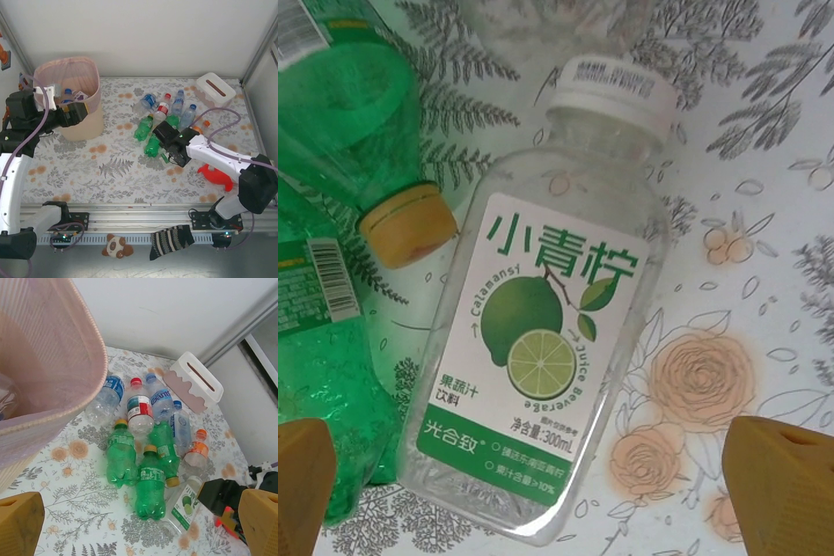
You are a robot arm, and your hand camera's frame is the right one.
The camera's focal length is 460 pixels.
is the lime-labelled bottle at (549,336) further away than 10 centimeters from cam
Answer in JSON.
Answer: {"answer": true}
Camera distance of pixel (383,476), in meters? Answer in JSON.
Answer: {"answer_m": 0.166}
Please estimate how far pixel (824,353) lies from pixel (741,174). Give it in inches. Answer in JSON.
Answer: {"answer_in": 2.9}
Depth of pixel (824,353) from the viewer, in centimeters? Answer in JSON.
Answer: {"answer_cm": 17.2}
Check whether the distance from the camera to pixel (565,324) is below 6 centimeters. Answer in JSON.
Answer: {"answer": false}
